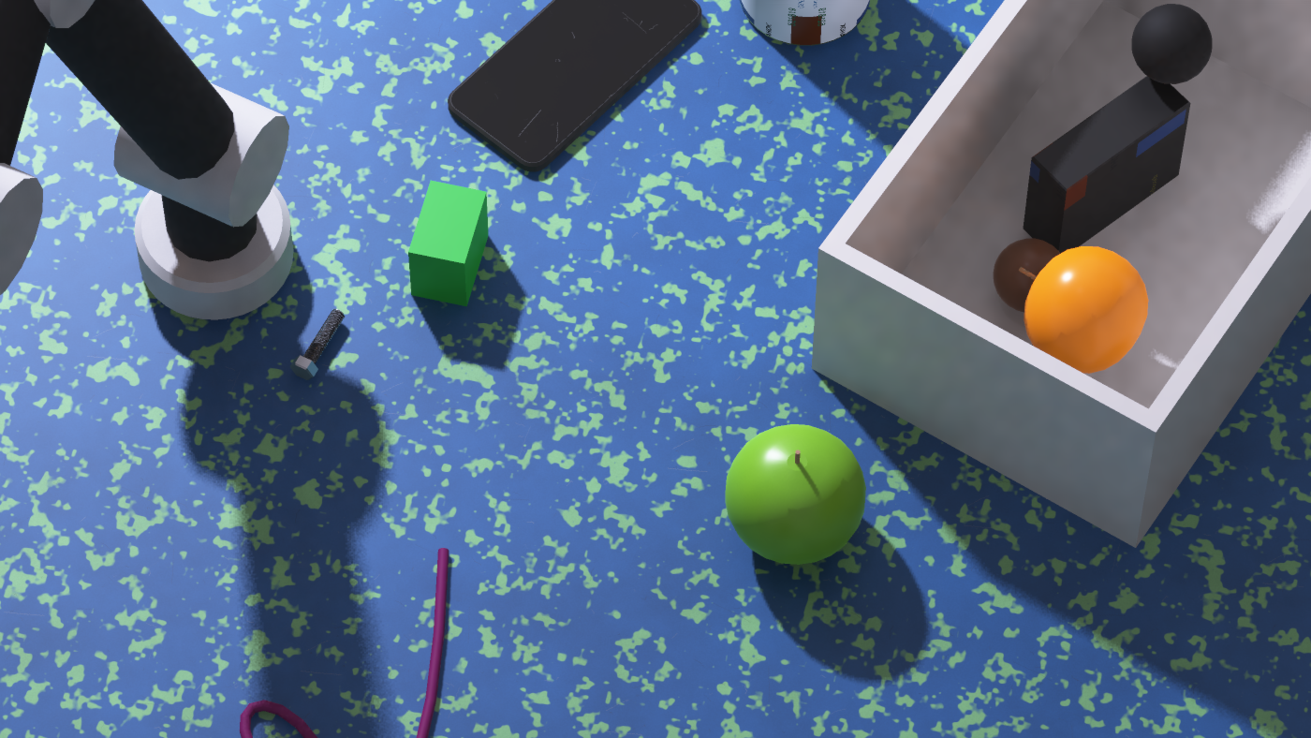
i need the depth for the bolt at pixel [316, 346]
About 2.71 meters
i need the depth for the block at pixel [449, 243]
About 2.71 meters
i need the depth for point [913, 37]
About 2.83 meters
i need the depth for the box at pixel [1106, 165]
About 2.70 meters
